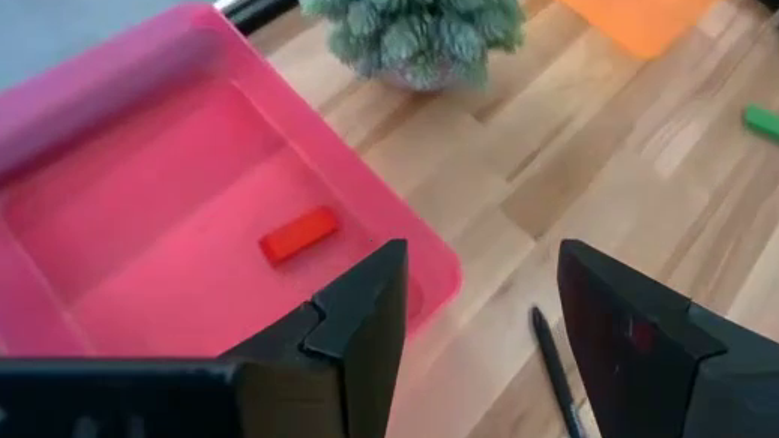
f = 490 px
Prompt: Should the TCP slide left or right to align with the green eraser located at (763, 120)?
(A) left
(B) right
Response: B

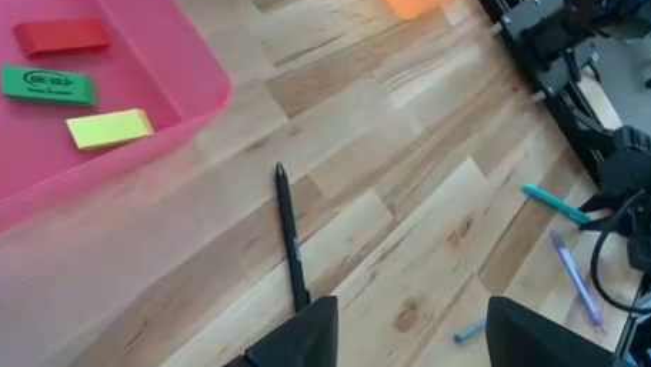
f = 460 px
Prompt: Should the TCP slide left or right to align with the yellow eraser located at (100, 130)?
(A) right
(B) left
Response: B

